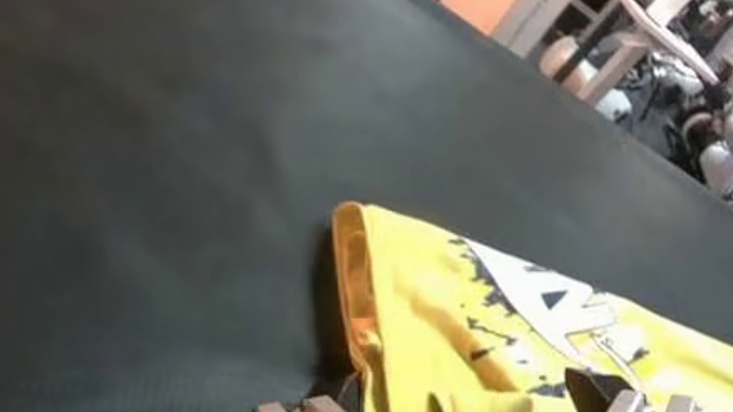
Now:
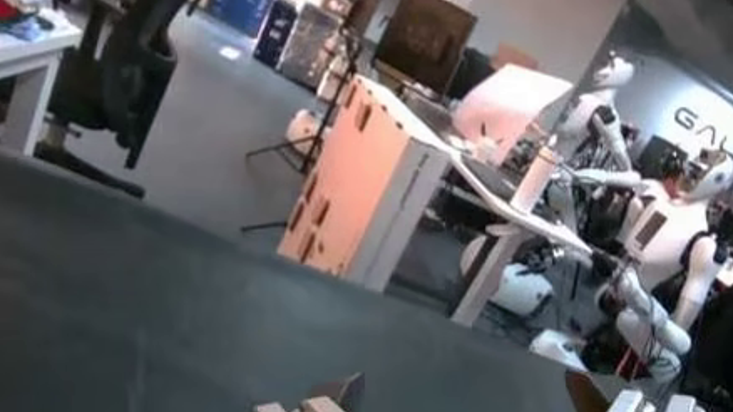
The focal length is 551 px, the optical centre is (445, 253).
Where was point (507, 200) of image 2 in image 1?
[644, 6]
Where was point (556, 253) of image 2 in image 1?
[657, 72]
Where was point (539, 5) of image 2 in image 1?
out of view
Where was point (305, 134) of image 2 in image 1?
out of view
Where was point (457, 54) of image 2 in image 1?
out of view
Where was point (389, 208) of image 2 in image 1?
out of view
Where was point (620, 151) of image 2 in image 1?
out of view
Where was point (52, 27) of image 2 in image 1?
out of view
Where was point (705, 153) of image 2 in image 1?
out of view
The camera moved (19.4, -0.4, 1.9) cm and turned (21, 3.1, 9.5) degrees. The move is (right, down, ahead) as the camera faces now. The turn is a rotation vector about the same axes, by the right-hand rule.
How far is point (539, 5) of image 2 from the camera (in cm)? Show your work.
Same point in image 1: out of view, so can't triangulate
Depth ≈ 715.7 cm
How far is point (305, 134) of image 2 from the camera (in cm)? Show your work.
Same point in image 1: out of view, so can't triangulate
Depth ≈ 382.1 cm
